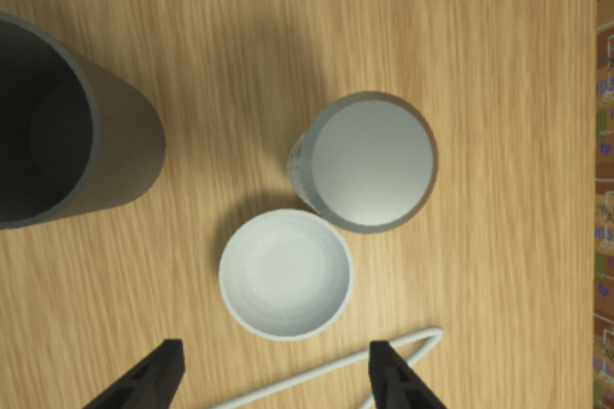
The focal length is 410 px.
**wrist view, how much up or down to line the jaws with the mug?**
7.5 centimeters up

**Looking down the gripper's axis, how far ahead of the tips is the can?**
2.7 centimeters

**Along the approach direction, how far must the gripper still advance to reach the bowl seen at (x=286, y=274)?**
13.9 centimeters

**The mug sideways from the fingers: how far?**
16.1 centimeters to the left

